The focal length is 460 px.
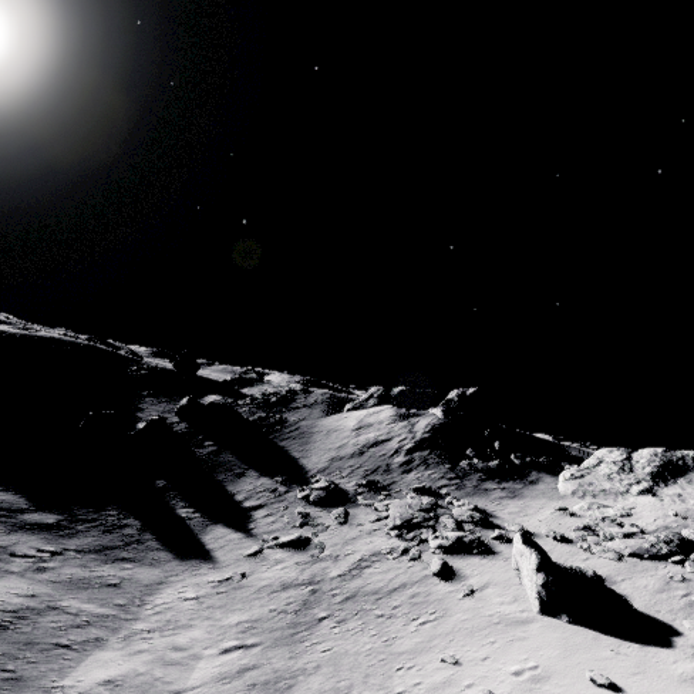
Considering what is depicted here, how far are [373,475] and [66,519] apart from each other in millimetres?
18761

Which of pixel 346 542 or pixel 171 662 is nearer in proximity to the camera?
pixel 171 662

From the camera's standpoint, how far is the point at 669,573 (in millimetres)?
18229

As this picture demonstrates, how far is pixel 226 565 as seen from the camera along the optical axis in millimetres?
22914

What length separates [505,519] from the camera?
2558 cm

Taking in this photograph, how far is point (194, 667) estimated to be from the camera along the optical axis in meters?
15.8

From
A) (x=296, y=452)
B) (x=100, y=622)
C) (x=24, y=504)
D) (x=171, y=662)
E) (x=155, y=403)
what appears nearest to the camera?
(x=171, y=662)

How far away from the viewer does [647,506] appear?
25216 mm

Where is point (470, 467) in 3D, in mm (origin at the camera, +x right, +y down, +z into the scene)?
(8134, 8187, 32010)

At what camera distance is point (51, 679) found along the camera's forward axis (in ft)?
46.4

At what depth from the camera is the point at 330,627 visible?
18.0 m

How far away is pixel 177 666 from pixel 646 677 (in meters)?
14.1

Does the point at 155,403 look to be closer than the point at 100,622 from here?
No

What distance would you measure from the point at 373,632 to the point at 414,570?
4.34 metres

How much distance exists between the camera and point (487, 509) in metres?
26.8

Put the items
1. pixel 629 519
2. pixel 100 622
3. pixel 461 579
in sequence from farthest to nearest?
1. pixel 629 519
2. pixel 461 579
3. pixel 100 622

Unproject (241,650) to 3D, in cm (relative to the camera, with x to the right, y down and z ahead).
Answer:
(-385, 1081, 1673)

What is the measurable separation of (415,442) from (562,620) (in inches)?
758

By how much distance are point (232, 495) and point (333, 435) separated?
1060cm

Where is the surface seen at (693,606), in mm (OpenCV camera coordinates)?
(11196, 8480, 16285)

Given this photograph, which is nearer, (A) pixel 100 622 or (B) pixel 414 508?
(A) pixel 100 622

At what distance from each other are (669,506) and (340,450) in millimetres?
20049

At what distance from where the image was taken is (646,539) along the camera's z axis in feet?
67.0
